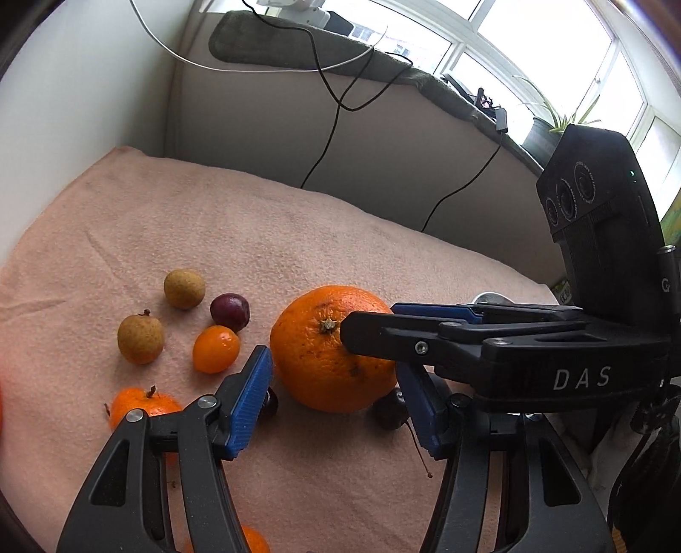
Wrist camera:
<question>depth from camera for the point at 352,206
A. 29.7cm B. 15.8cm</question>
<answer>A</answer>
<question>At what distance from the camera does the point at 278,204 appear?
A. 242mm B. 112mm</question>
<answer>A</answer>
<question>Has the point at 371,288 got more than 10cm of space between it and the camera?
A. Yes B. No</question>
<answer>A</answer>
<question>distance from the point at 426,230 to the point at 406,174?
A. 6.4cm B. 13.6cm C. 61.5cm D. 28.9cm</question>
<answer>B</answer>
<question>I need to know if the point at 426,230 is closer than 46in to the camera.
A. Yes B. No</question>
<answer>A</answer>
